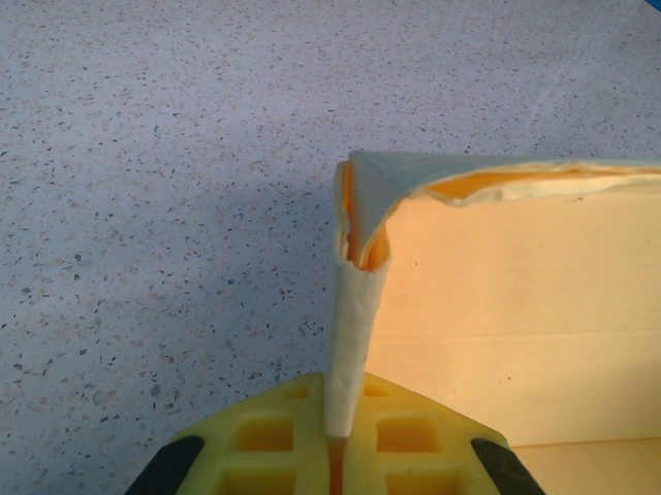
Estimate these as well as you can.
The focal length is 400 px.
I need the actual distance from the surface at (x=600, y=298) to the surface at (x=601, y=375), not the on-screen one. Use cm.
roughly 3.0 centimeters
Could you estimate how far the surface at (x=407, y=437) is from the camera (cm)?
roughly 7.1 centimeters
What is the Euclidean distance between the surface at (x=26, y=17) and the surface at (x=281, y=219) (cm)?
roughly 27.0 centimeters
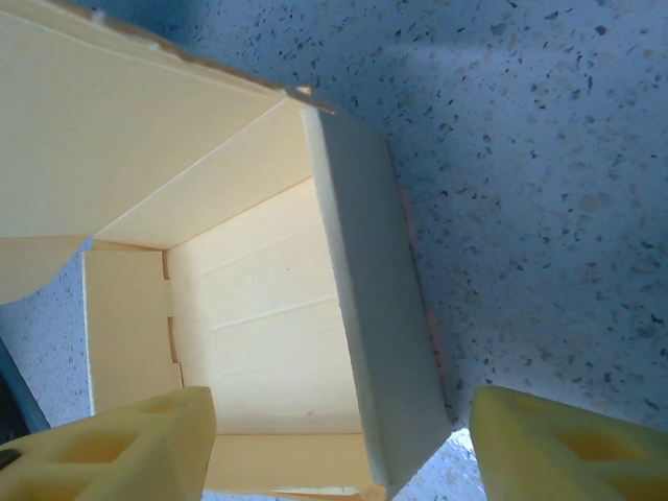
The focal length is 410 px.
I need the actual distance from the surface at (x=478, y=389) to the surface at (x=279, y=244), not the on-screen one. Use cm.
roughly 10.4 centimeters
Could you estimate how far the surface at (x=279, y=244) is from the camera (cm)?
roughly 17.1 centimeters
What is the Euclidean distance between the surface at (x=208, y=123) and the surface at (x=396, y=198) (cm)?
roughly 6.3 centimeters
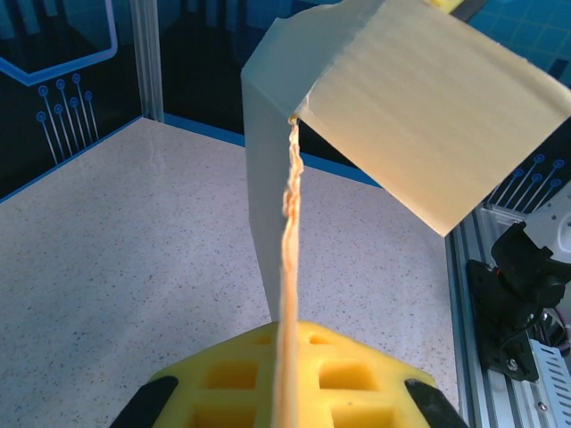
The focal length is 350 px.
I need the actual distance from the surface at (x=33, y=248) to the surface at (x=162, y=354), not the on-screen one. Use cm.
roughly 25.4 centimeters
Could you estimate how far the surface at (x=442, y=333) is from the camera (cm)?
roughly 47.7 centimeters
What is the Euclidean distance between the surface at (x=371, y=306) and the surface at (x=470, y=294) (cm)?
roughly 16.8 centimeters
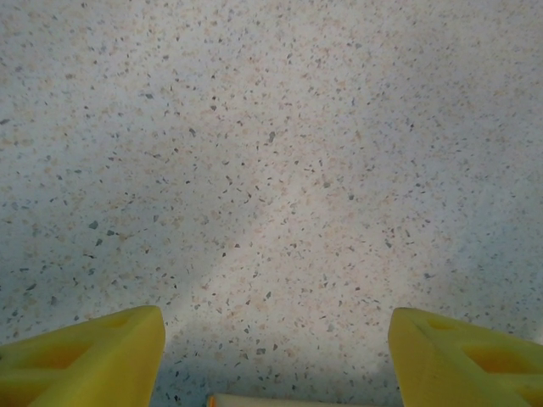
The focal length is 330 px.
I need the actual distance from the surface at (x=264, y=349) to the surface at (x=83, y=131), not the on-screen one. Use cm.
roughly 14.9 centimeters
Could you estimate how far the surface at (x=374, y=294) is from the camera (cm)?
roughly 19.2 centimeters
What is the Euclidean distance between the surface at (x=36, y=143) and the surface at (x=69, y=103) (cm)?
roughly 2.8 centimeters
